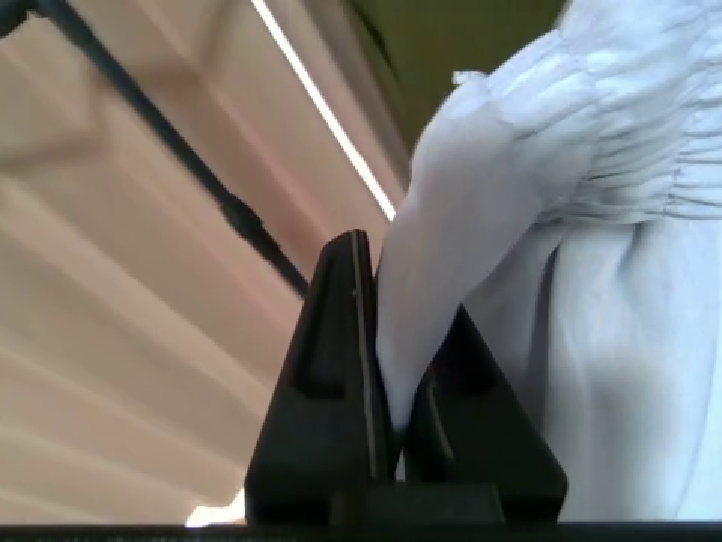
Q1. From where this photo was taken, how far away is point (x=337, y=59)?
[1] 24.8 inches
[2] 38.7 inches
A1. 1

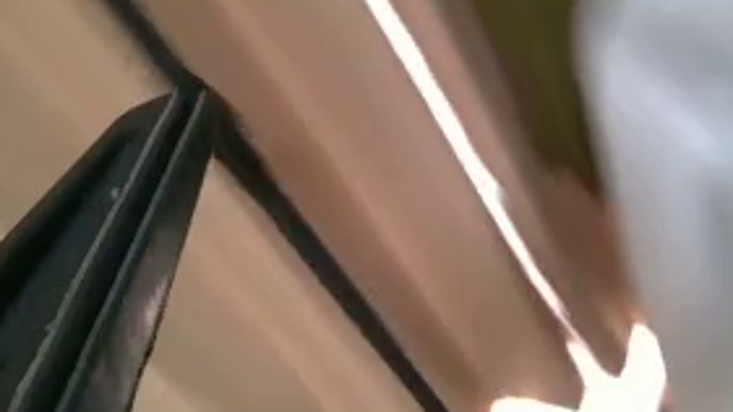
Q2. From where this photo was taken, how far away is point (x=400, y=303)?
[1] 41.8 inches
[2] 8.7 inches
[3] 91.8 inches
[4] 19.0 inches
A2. 1

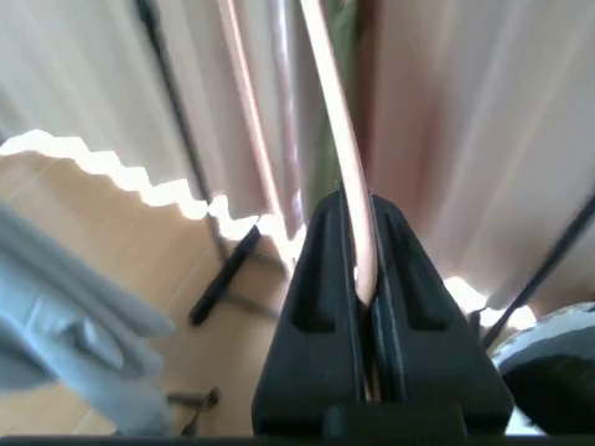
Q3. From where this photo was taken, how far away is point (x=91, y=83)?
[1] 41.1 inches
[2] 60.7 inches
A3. 1

